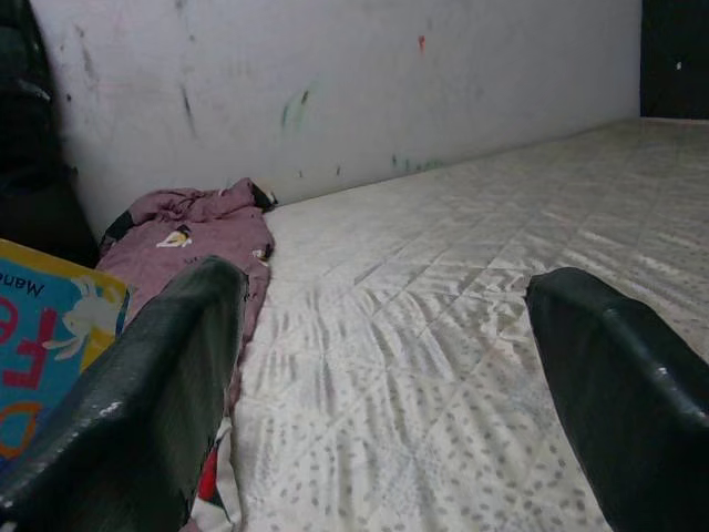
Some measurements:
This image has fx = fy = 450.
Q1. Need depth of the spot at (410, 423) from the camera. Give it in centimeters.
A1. 43.6 centimeters

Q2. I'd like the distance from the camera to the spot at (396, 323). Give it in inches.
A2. 24.3 inches

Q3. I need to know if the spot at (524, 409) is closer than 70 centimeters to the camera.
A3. yes

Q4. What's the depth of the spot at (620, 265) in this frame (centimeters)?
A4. 63.1 centimeters

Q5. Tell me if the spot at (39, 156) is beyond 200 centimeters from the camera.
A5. no

